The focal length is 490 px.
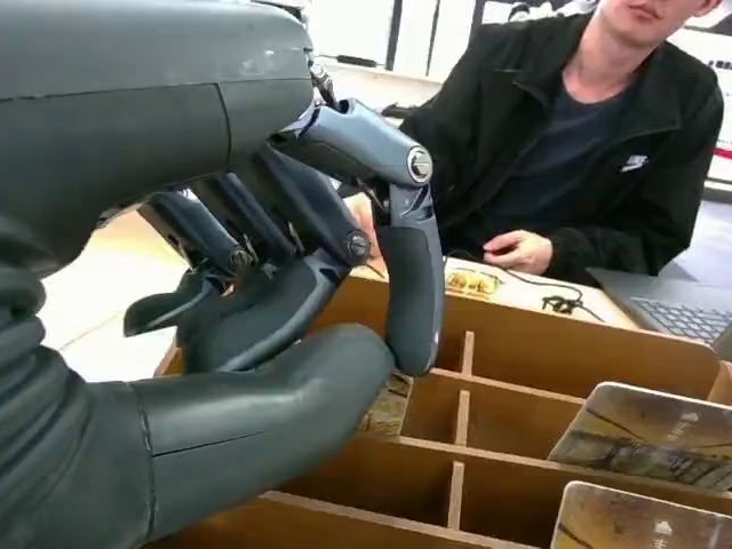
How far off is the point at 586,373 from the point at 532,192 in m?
0.682

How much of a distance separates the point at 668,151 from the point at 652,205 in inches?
3.42

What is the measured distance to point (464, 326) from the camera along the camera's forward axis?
188 millimetres

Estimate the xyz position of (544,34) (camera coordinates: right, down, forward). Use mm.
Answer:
(284, -380, 759)

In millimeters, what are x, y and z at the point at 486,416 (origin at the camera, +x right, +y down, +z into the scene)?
(42, 50, 168)

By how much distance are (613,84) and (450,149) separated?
267mm

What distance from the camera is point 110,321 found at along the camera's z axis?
1.256 ft

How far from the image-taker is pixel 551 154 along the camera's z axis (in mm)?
790

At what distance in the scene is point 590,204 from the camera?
802mm

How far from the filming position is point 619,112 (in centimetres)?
74.8

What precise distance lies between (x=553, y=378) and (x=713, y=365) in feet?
0.192

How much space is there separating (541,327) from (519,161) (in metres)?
0.684

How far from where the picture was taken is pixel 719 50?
4442mm

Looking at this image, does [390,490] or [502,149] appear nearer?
[390,490]

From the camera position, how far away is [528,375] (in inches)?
7.47

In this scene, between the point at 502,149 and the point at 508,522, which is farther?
the point at 502,149

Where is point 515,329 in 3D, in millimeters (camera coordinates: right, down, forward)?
(57, 21, 185)

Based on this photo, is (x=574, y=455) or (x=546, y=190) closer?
(x=574, y=455)

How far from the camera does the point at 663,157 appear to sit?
0.754m

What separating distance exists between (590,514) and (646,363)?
0.267 ft

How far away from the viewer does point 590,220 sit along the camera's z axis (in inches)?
32.25
